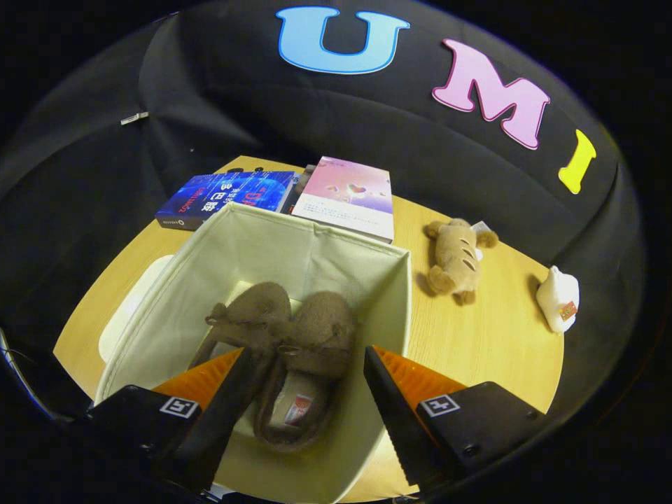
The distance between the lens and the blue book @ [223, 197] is 0.381 m.
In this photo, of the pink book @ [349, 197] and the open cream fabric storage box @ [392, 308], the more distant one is the pink book.
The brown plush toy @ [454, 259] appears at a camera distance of 0.382 m.
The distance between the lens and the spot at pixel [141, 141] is 0.455 m.
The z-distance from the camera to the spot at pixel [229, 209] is 0.218 m.
